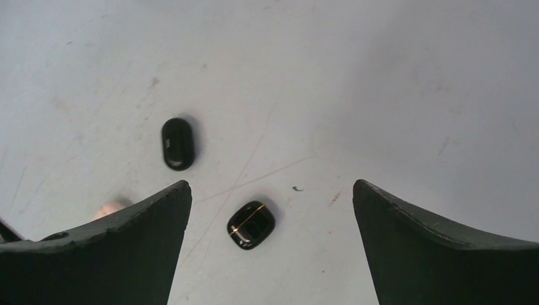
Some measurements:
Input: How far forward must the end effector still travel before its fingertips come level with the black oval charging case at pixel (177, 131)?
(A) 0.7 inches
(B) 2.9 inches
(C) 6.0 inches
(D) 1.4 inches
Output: C
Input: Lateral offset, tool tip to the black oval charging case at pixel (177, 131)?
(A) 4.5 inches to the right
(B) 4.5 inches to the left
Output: B
